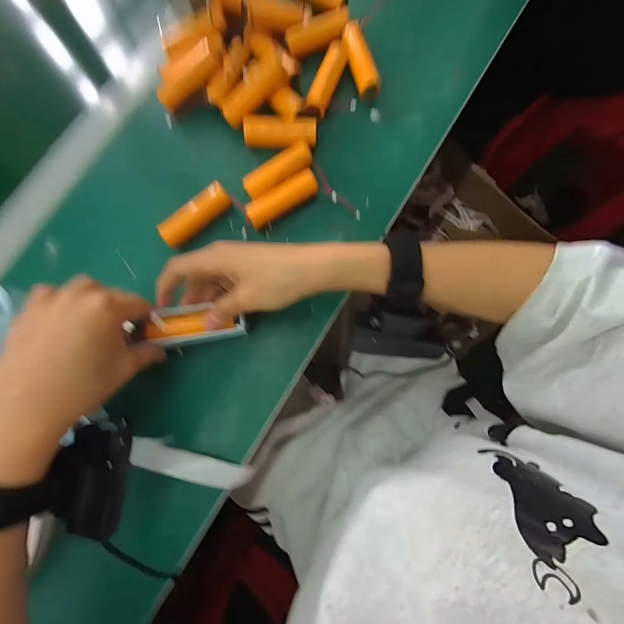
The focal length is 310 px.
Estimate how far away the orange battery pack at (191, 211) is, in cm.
29.2
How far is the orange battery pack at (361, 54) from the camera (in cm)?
32.2
